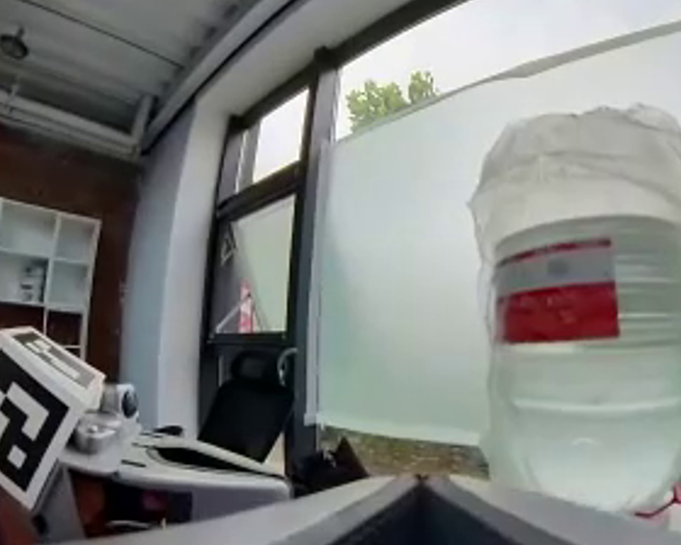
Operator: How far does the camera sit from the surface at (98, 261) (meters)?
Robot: 2.6
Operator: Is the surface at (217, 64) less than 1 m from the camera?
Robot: No
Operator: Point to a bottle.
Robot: (597, 312)
